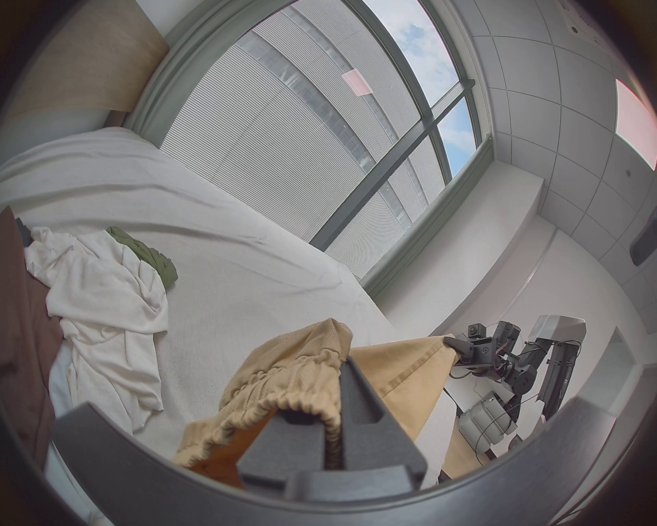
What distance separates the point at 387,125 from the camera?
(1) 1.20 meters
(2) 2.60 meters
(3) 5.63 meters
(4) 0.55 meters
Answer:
(1) 1.20 meters
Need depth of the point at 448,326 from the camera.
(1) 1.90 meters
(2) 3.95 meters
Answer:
(1) 1.90 meters
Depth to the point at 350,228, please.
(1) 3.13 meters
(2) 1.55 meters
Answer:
(2) 1.55 meters
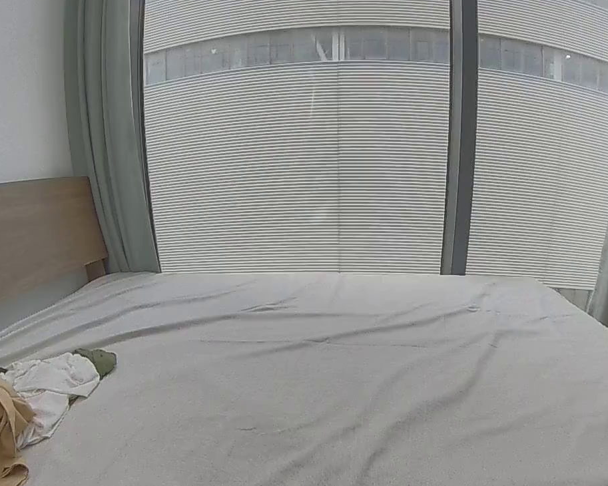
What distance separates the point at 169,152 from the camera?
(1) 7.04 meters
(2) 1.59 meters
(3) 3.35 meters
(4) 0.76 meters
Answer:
(2) 1.59 meters
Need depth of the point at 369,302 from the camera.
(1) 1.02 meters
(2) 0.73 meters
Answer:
(1) 1.02 meters
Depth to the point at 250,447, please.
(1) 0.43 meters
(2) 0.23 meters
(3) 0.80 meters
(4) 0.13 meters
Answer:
(1) 0.43 meters
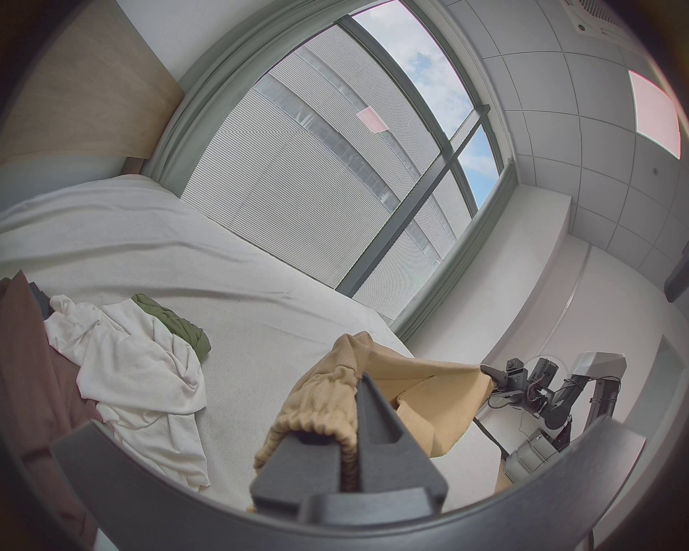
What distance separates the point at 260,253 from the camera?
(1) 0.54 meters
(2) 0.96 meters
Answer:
(2) 0.96 meters
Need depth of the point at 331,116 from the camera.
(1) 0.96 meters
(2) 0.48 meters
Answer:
(1) 0.96 meters
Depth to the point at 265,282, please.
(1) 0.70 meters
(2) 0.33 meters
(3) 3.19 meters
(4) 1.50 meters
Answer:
(1) 0.70 meters
